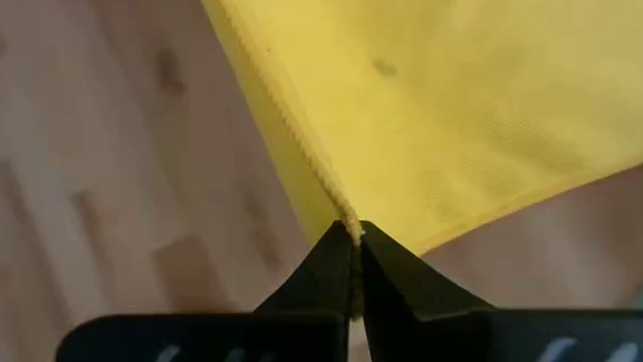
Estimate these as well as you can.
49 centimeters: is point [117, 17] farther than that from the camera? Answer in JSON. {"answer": false}
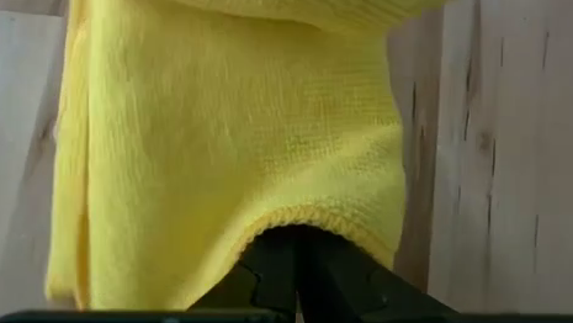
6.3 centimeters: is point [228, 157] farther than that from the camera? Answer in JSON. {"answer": true}
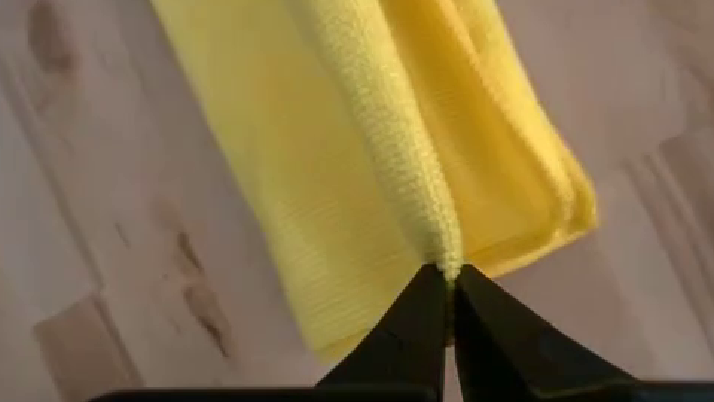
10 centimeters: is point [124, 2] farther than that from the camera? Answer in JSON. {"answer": true}
